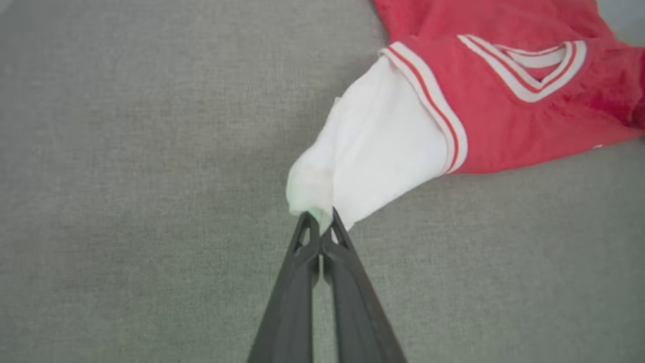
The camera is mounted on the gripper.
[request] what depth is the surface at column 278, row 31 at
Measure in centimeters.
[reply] 24.0 centimeters
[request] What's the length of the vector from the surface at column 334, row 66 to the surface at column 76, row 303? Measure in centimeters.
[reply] 26.6 centimeters
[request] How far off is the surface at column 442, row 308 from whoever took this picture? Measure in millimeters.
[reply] 171 millimeters
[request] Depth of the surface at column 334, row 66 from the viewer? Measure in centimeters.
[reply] 23.3 centimeters
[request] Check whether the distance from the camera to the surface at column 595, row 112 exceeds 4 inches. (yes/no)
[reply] Yes
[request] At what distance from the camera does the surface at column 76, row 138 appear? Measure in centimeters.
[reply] 19.0 centimeters
